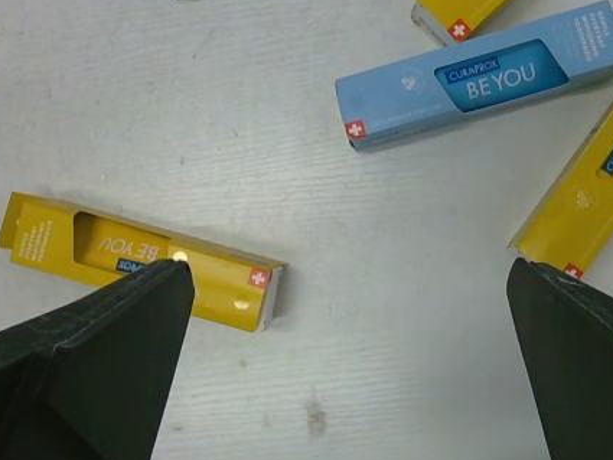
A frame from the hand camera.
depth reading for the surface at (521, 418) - 324 mm
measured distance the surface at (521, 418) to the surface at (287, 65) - 254 mm
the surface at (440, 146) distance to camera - 335 mm
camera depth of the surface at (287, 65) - 354 mm
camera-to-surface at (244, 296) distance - 319 mm
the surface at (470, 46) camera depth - 299 mm
